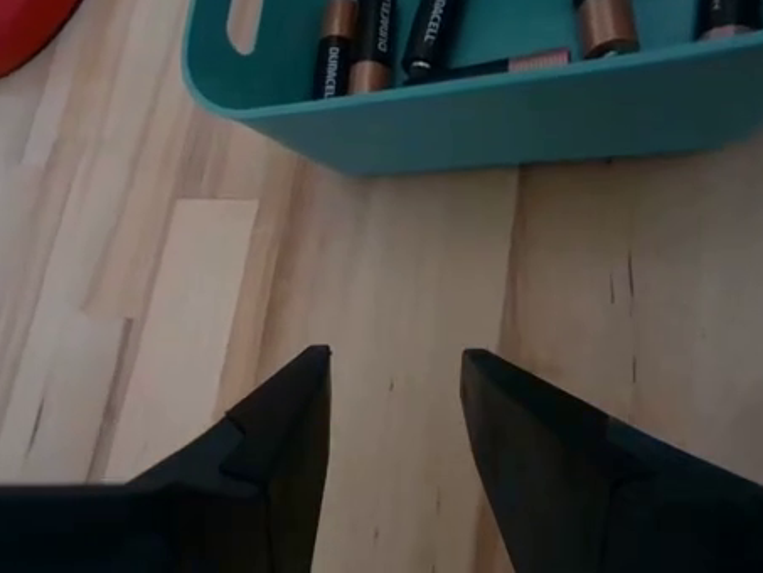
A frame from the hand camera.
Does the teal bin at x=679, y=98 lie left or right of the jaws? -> The teal bin at x=679, y=98? right.
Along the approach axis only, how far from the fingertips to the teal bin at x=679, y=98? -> 1.9 centimetres in the pointing direction.
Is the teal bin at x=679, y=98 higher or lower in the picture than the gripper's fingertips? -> The teal bin at x=679, y=98 is higher in the picture.
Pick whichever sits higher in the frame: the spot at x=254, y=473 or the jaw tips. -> In the frame, the jaw tips appear higher than the spot at x=254, y=473.
